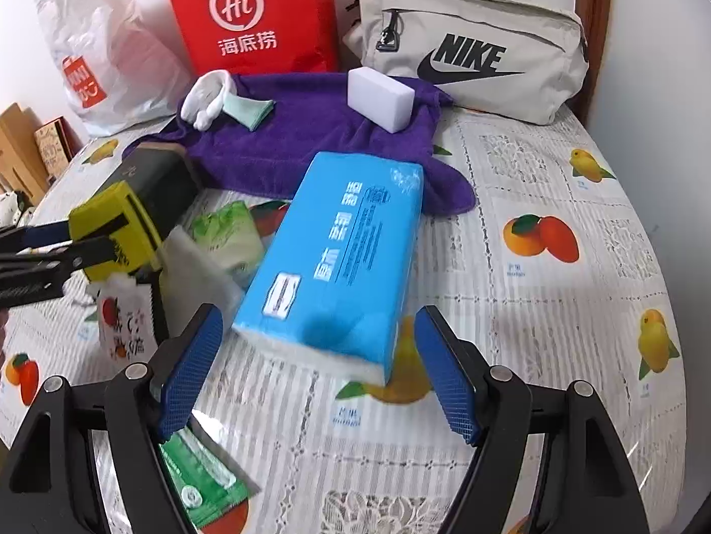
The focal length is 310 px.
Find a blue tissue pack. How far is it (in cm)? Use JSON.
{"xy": [322, 304], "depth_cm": 16.1}
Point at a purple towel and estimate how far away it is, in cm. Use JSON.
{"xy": [310, 119], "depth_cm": 37.8}
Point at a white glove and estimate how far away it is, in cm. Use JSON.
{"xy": [203, 102], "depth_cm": 37.7}
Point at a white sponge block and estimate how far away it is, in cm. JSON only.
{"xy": [378, 96], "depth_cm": 31.8}
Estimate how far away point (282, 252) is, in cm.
18.9
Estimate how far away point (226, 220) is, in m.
0.26
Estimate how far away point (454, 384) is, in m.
0.07
